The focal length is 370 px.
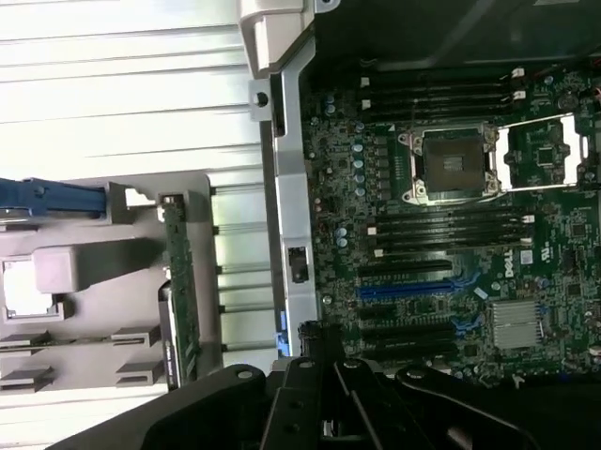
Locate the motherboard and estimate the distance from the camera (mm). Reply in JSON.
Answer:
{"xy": [442, 243], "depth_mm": 353}

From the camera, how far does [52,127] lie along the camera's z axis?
367mm

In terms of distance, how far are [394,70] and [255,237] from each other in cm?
20.9

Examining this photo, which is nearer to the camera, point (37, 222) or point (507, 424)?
point (507, 424)

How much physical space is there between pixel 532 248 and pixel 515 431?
0.334 m

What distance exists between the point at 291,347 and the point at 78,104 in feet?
1.086

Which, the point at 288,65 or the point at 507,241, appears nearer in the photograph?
the point at 288,65

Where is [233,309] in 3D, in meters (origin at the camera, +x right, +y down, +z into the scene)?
(-0.067, 0.081, 0.372)

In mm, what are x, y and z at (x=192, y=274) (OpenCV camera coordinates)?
(-99, 41, 342)

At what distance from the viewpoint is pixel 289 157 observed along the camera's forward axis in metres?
0.211

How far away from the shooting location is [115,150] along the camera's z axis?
367mm

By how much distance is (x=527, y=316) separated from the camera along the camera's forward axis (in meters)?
0.347

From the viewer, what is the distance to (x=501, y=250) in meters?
0.355

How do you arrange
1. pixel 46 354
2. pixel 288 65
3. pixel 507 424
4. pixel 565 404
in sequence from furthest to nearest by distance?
pixel 46 354 > pixel 565 404 > pixel 288 65 > pixel 507 424

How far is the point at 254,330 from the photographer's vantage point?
0.372 m

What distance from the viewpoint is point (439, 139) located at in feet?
1.145

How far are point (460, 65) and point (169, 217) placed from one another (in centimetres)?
29.9

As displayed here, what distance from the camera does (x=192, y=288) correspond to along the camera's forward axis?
338mm

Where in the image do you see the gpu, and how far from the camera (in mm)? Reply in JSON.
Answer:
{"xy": [181, 315], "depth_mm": 302}
